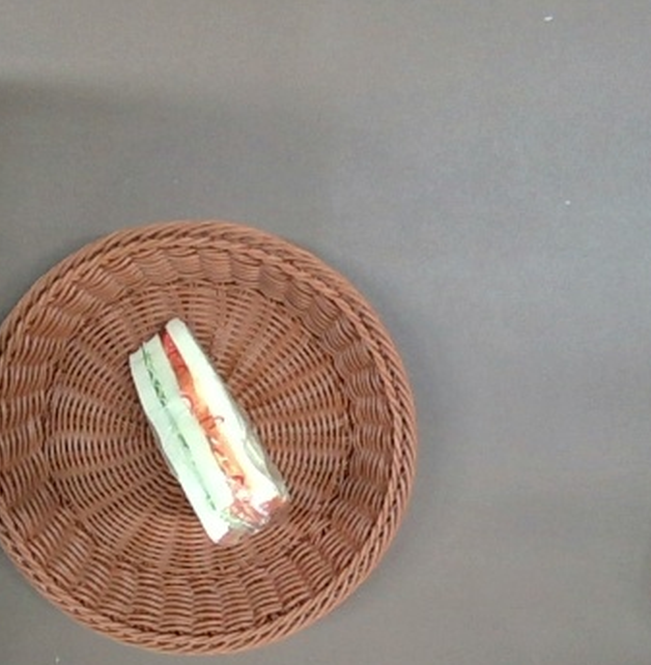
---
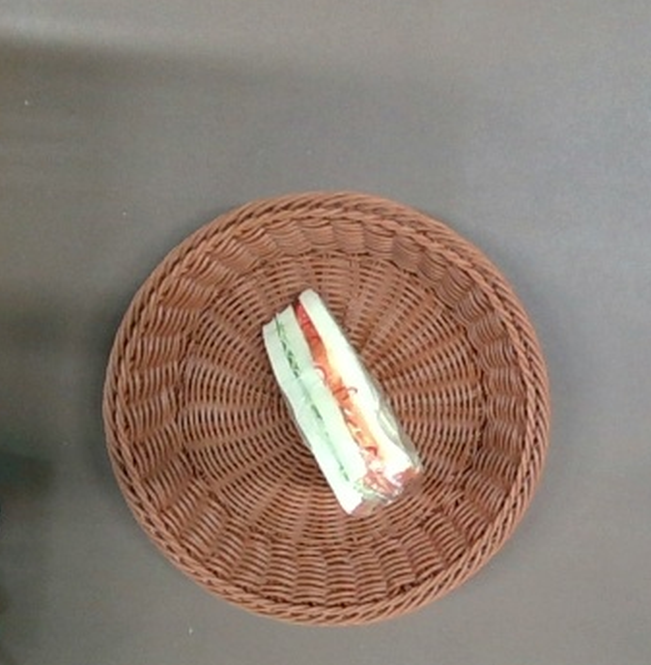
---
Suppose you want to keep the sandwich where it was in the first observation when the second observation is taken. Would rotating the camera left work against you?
yes
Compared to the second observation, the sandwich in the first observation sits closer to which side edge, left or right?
left
